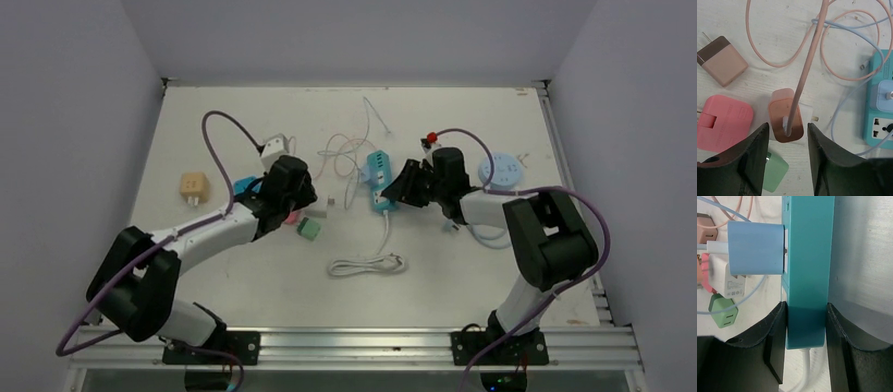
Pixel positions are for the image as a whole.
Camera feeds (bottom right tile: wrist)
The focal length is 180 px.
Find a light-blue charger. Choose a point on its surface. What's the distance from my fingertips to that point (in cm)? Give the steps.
Where the fingertips would meet: pixel (806, 307), depth ~ 14.9 cm
Light-blue charger: pixel (755, 248), depth ~ 13.9 cm
Ahead = object depth - fingertip depth = 13.9 - 14.9 = -1.0 cm
Right of the fingertips ~ -3.9 cm
Down from the fingertips ~ -4.6 cm
Distance = sqrt(ahead**2 + right**2 + down**2) = sqrt((-1.0)**2 + (-3.9)**2 + (-4.6)**2) = 6.1 cm
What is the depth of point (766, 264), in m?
0.143
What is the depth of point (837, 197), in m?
0.154
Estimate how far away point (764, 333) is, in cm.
8.3
